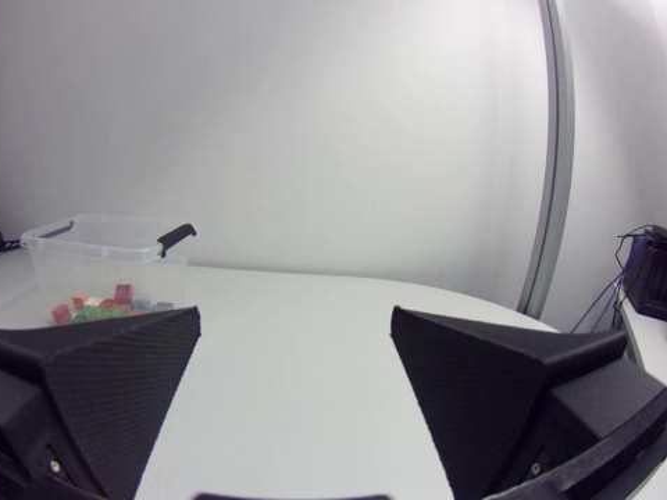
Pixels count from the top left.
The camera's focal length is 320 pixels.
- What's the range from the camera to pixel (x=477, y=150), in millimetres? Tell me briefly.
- The z-distance from the camera to pixel (x=477, y=150) is 761 millimetres.
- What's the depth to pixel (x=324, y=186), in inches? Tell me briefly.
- The camera is separated from pixel (x=324, y=186) by 30.0 inches.
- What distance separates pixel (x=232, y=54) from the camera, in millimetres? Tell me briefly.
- Pixel (x=232, y=54) sits 645 millimetres from the camera.
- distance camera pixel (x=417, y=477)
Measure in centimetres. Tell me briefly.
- Along the camera's viewing axis, pixel (x=417, y=477) is 26.1 centimetres out.
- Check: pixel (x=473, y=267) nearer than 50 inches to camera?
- yes
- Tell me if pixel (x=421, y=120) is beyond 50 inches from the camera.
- no
